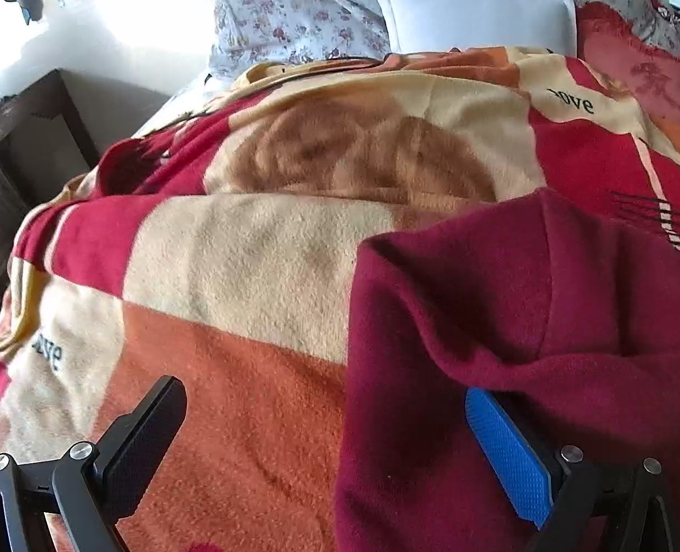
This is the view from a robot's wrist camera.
which one is more distant the patterned blanket at pixel (248, 260) or the maroon fleece garment at pixel (576, 316)
Return JSON.
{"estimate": "patterned blanket"}
Guess how far the point at (153, 452) is from the lens. Answer in centimetres. Return JSON.
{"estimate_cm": 7.6}
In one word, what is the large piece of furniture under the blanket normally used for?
Sleeping
How far is the patterned blanket at pixel (248, 260) located from the maroon fleece garment at pixel (576, 316), in centimetres? Return JSON.
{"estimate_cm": 13.5}
How far away from the viewer does the point at (513, 110) sit, in centimetres? Return JSON.
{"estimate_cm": 24.1}
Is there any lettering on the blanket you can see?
Yes, there is dark lettering on the blanket.
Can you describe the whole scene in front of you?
I see a bed covered with a patterned blanket in cream, orange, red and brown, with a piece of maroon fabric lying on it at the right. Floral fabric and a plain white item are at the far end, and a dark piece of furniture stands to the left. My two gripper fingers show at the bottom of the view, one black and one with a blue pad.
